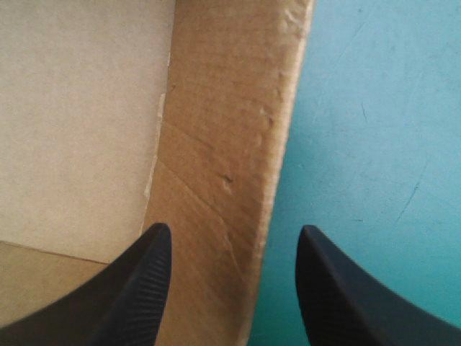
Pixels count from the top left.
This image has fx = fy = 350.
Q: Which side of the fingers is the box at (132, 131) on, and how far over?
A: 60 millimeters to the left
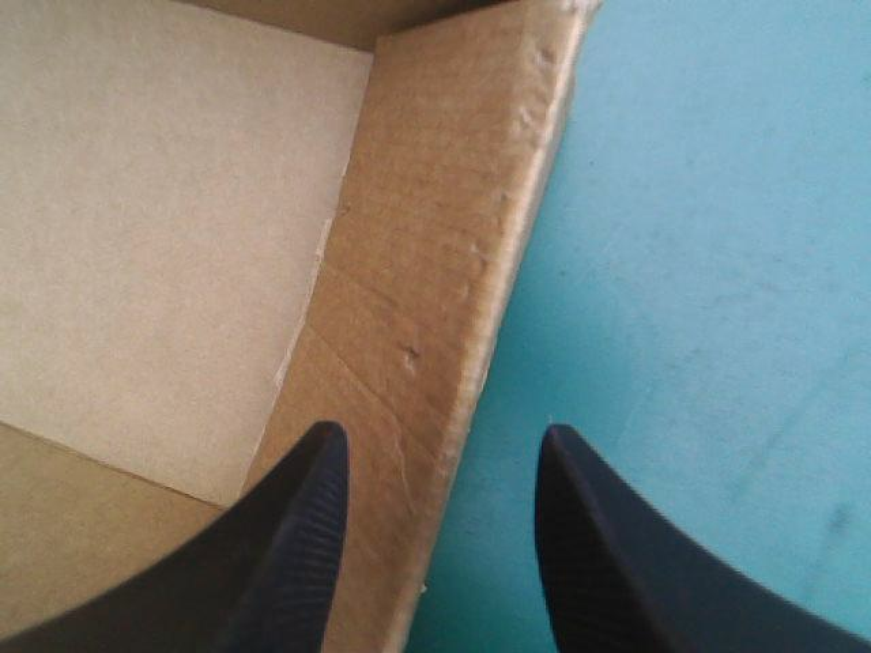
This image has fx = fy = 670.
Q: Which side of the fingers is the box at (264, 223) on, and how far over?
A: 64 millimeters to the left
